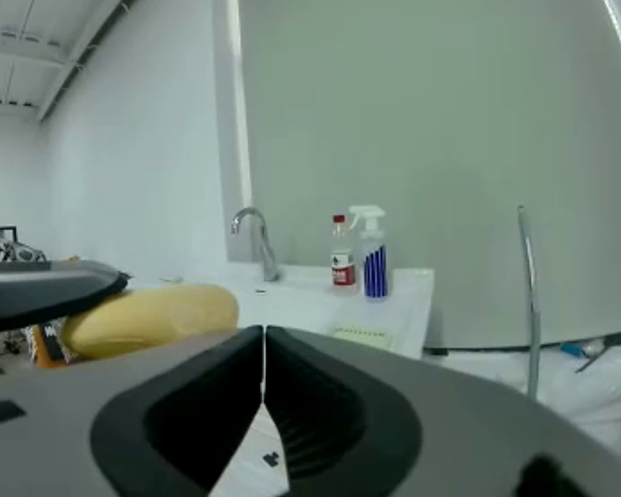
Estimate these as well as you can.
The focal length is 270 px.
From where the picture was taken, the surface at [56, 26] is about 137.8 cm away.
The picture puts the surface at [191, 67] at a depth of 107.7 cm.
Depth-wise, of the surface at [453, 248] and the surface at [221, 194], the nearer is the surface at [453, 248].
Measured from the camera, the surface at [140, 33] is 127.5 cm away.
